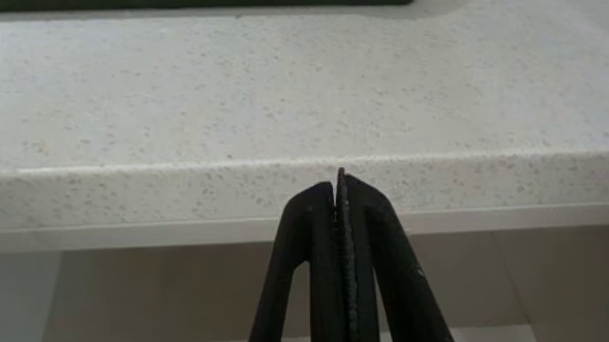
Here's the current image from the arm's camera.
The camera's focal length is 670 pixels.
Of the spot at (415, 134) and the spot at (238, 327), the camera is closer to the spot at (415, 134).
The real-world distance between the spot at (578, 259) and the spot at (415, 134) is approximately 378mm.
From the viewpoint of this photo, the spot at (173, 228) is 355mm away.
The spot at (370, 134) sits 369mm from the camera.
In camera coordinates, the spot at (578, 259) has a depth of 668mm.
